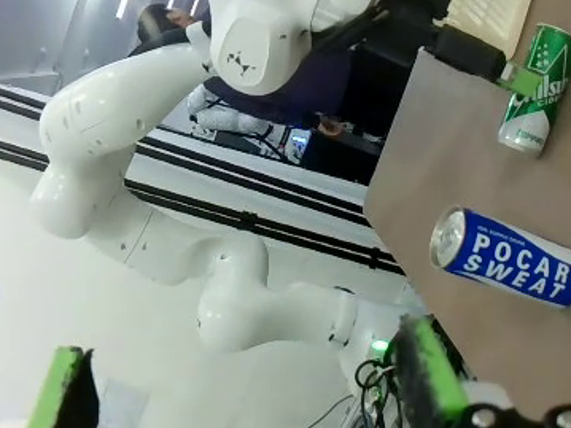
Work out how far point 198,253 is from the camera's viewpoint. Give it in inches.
36.3 inches
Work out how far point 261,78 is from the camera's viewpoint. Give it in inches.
21.3 inches
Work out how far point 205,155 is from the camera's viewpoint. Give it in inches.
65.8 inches
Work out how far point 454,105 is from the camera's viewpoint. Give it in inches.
33.0 inches
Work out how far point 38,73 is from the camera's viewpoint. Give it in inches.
131.3 inches
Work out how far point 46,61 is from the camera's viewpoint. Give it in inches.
134.1 inches
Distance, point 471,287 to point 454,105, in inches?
12.8 inches
